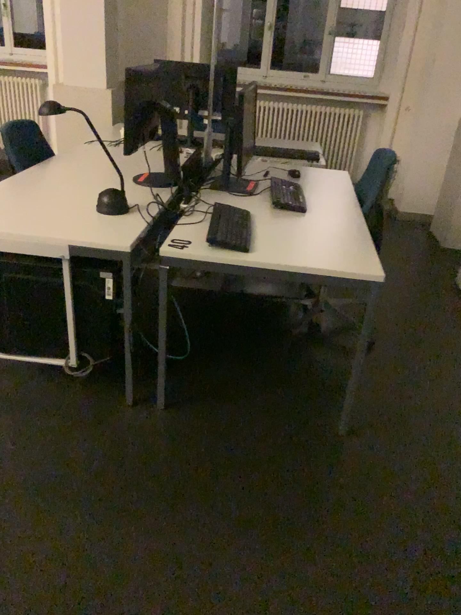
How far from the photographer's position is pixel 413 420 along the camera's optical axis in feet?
7.31

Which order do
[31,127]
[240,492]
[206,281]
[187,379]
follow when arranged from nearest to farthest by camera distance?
1. [240,492]
2. [187,379]
3. [31,127]
4. [206,281]

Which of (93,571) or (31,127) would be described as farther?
(31,127)

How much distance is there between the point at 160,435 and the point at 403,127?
152 inches

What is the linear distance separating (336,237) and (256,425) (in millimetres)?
844

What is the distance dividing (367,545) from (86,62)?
12.6 ft

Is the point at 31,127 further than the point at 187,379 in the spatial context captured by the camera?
Yes

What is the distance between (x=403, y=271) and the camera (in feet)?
12.3

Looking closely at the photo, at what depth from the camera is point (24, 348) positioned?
6.98 ft

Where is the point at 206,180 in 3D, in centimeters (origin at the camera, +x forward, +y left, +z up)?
(273, 12, 65)

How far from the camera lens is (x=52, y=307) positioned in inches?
80.4

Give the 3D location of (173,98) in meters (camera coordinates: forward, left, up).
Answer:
(3.41, 0.38, 1.35)

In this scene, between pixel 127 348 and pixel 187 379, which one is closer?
pixel 127 348

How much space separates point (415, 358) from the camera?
2693 mm

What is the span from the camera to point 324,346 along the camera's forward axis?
108 inches

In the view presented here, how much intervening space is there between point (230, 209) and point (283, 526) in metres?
1.28

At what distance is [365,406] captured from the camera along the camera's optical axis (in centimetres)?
230

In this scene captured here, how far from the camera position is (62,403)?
2.14 m

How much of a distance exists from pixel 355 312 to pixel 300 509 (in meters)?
1.39

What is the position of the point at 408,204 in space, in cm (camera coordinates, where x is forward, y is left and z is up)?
(484, -170, 92)

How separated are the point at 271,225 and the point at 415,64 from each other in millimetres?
3167

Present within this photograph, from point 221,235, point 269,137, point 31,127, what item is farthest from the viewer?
point 269,137

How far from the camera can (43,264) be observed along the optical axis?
6.43 ft
